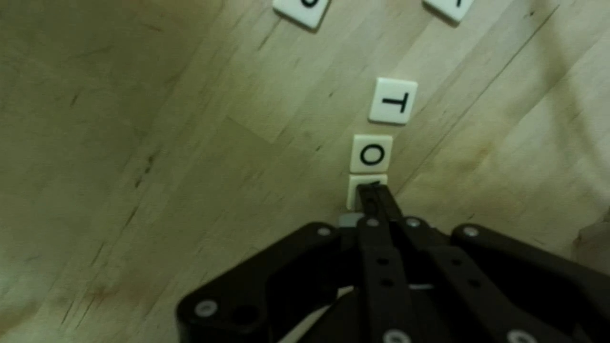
does point column 212, row 286 sit closer to the lens than point column 240, row 116 does
[1] Yes [2] No
1
camera to point column 384, row 237 distance pls
[1] 4.6 inches [2] 2.1 inches
1
Quick one: depth of point column 19, row 178?
[1] 12.8 inches [2] 8.6 inches [3] 5.8 inches [4] 19.1 inches
3
How much distance lies between point column 19, row 178 and point column 301, row 246, point to point?
[1] 17.7 inches [2] 2.6 inches [3] 5.0 inches [4] 9.4 inches
3
What's the distance from my viewpoint to point column 301, row 246?
[1] 4.4 inches [2] 2.1 inches
1
Any idea how far point column 384, row 237 is from point column 78, row 307?
[1] 1.8 inches [2] 4.2 inches [3] 2.7 inches [4] 6.5 inches
4
Along the viewing direction, how far away is point column 421, row 96?
[1] 13.3 inches [2] 28.3 inches [3] 6.2 inches [4] 2.9 inches
3
How far is point column 240, row 116 from point column 421, row 96?
[1] 1.6 inches [2] 3.2 inches
2
